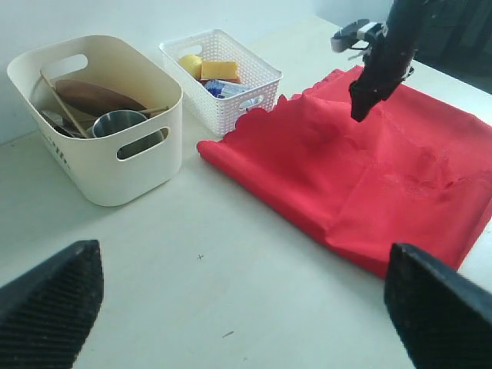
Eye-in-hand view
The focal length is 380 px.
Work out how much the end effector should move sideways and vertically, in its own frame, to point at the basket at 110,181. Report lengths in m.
left by 0.179 / down by 0.121
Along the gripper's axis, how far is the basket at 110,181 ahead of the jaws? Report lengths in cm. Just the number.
36.2
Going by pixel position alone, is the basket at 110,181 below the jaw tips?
no
